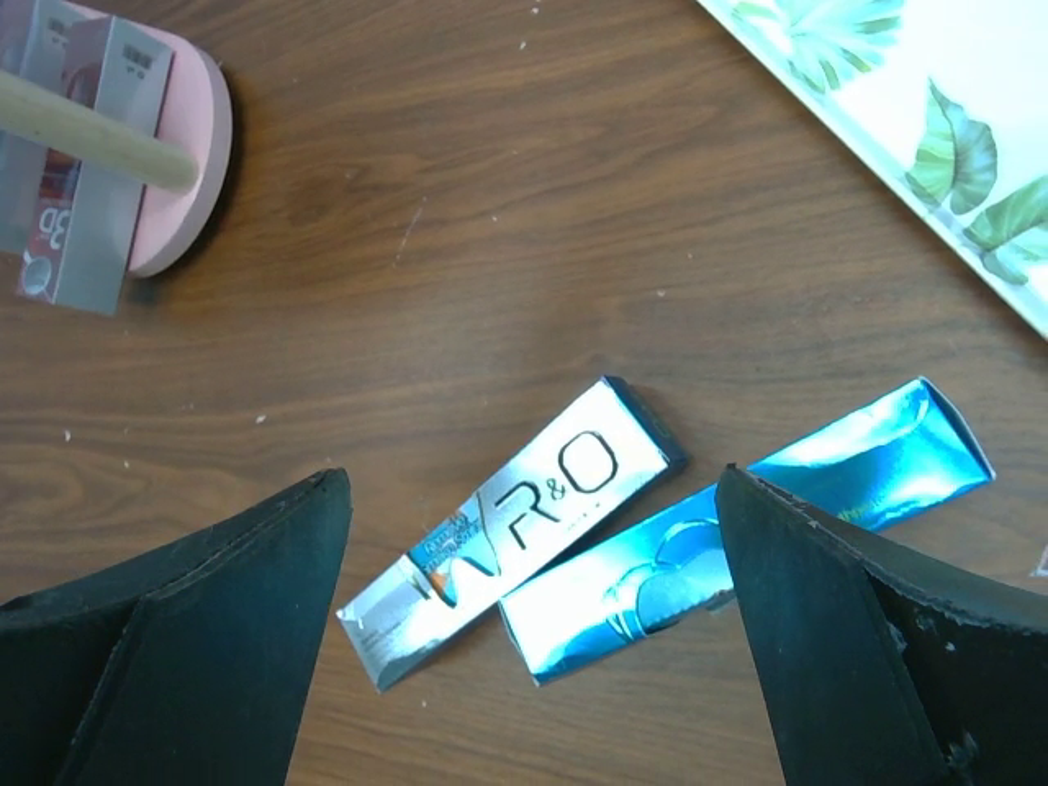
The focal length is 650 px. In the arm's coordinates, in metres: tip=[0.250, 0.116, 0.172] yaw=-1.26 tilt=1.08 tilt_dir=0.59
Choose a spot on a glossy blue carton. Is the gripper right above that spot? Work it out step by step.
Glossy blue carton: pixel (904, 454)
Going straight down, the gripper lands at: (701, 485)
Error right in the image ≈ 0.080 m
Error up in the image ≈ 0.010 m
Image right, in the arm's axes = (cos(yaw), sin(yaw)) = (cos(-1.26), sin(-1.26)) = (0.306, -0.952)
Image up, in the arm's axes = (-sin(yaw), cos(yaw)) = (0.952, 0.306)
Move = error right * image right + error up * image up = 0.080 * (0.306, -0.952) + 0.010 * (0.952, 0.306) = (0.034, -0.073) m
Target = tip + move = (0.250, 0.116) + (0.034, -0.073) = (0.284, 0.043) m
Distance to move = sqrt(0.034^2 + (-0.073)^2) = 0.081 m
Lined up (within 0.02 m)? 0.081 >= 0.02, so no
